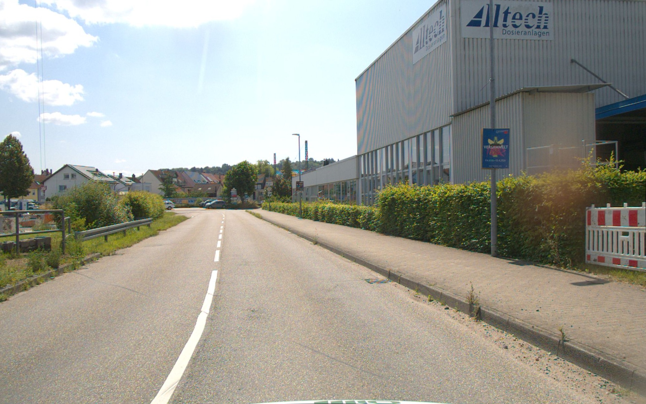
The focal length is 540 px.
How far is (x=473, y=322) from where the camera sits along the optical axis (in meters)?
6.95

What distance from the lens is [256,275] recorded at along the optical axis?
11306mm

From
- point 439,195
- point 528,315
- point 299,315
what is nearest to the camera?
point 528,315

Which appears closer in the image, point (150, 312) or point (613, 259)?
point (150, 312)

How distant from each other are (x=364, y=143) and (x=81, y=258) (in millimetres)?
23542

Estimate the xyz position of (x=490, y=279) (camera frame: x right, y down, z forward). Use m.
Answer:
(2.74, 1.30, 9.17)

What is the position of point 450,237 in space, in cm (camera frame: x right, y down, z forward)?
(346, 106, 1534)

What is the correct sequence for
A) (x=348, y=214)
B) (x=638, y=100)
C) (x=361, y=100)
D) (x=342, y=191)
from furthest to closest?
(x=342, y=191) > (x=361, y=100) > (x=348, y=214) > (x=638, y=100)

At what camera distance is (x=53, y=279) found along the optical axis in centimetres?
1173

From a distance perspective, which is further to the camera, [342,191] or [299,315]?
[342,191]

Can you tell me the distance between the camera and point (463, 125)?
20.8 meters

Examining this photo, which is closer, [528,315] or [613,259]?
[528,315]

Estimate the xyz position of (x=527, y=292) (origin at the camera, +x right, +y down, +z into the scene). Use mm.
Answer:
(2856, 1287, 7797)

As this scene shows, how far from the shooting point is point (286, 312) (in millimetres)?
7454

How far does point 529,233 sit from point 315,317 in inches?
243

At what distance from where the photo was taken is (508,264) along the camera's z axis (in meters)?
10.7

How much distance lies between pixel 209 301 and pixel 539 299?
4.78 m

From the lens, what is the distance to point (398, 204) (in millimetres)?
19899

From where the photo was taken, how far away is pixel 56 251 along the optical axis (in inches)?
498

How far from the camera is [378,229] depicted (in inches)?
868

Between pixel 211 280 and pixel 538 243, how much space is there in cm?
671

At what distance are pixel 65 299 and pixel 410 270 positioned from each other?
6.30 metres

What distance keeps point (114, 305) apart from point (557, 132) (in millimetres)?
13967
